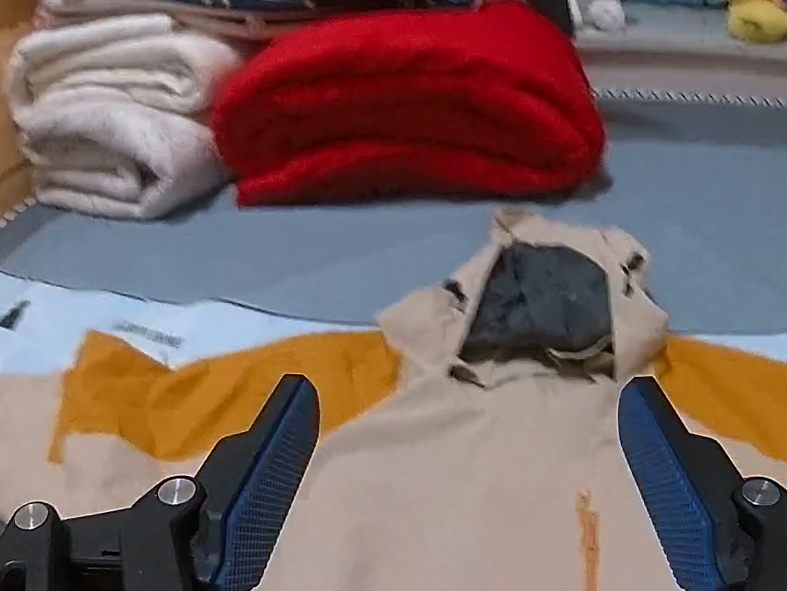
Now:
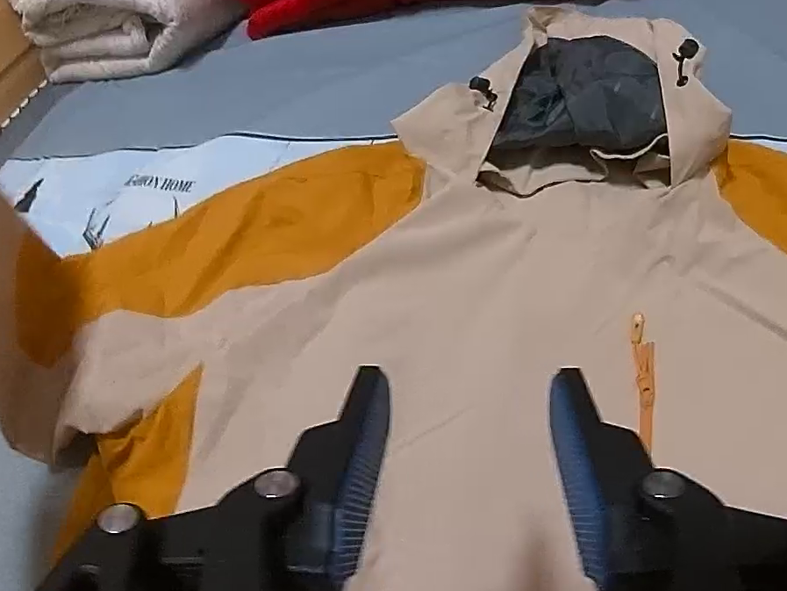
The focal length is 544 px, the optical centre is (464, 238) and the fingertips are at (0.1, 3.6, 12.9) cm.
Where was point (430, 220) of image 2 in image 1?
[407, 406]
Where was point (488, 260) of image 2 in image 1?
[456, 442]
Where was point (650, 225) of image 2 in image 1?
[596, 414]
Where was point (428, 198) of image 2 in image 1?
[406, 385]
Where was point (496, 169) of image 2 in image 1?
[464, 364]
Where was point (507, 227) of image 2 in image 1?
[473, 414]
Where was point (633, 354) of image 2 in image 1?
[579, 520]
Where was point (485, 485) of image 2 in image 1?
out of view
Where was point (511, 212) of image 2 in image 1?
[476, 401]
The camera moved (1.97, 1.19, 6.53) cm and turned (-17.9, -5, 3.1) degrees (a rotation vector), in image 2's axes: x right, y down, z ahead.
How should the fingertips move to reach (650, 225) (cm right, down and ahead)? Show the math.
In image 1: (596, 414)
Lens distortion: small
With the camera's turn undone = (596, 414) rotated by (17.9, 5, -3.1) degrees = (645, 232)
Shift in y = 232 - 225 = 7 px, too small to triangulate
Depth by eye ≈ 34.2 cm
Right of the camera ≈ 12.2 cm
Down from the camera ≈ -0.8 cm
Offset = (right, down, depth) - fingertips = (12.2, -0.8, 34.2) - (0.1, 3.6, 12.9) = (12.1, -4.4, 21.3) cm
Between the fingers? no
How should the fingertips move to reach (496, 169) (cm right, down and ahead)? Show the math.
In image 1: (464, 364)
Lens distortion: too large to triangulate
Depth by eye ≈ 38.3 cm
Right of the camera = (x - centre x) × depth / focal length = (496 - 464) × 38.3 / 544 = 2.3 cm
Down from the camera = (y - centre y) × depth / focal length = (169 - 238) × 38.3 / 544 = -4.9 cm
Offset = (right, down, depth) - fingertips = (2.3, -4.9, 38.3) - (0.1, 3.6, 12.9) = (2.2, -8.5, 25.4) cm
Between the fingers? no
